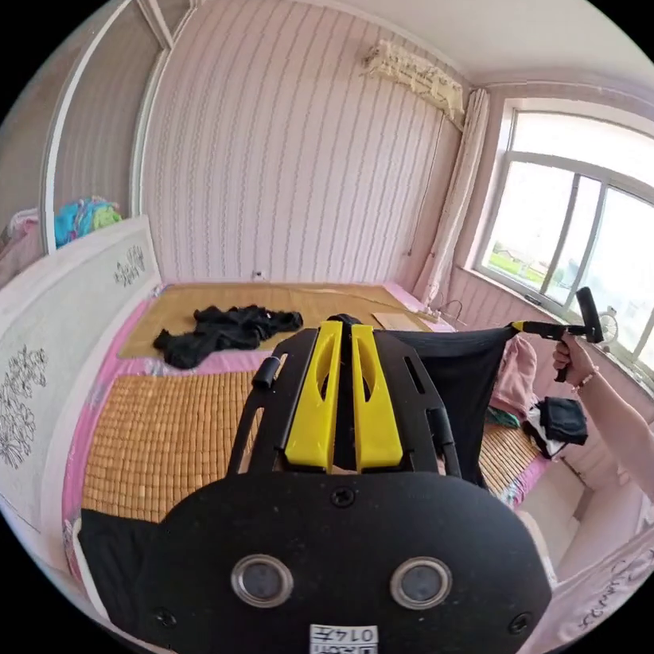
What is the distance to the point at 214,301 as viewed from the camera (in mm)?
1669

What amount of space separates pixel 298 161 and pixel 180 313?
1608mm

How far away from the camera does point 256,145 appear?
150.1 cm

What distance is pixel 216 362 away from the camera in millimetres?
1132

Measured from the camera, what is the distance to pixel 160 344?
1123mm

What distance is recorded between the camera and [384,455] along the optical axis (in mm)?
61

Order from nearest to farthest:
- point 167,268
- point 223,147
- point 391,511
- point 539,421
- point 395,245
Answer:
point 391,511, point 539,421, point 223,147, point 167,268, point 395,245

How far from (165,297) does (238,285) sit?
66.9 centimetres

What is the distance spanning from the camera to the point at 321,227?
6.835 ft

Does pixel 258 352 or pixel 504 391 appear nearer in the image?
pixel 504 391

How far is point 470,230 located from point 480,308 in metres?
0.935

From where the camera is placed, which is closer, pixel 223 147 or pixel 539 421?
pixel 539 421

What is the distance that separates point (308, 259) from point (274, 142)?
3.860 ft

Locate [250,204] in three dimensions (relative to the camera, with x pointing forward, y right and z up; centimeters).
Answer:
(178.3, -71.2, 108.0)

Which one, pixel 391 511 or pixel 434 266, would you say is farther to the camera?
pixel 434 266

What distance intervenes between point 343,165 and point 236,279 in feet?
4.964

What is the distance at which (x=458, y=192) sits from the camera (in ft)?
6.590

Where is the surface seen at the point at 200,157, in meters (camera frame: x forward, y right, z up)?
(1.416, -1.118, 1.407)

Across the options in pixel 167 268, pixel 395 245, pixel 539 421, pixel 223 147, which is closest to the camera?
pixel 539 421

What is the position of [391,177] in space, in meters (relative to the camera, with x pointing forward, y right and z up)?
(1.969, 0.637, 1.565)

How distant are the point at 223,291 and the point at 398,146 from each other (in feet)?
7.348

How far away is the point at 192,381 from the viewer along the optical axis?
3.253 ft

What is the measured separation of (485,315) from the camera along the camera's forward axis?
207.5cm
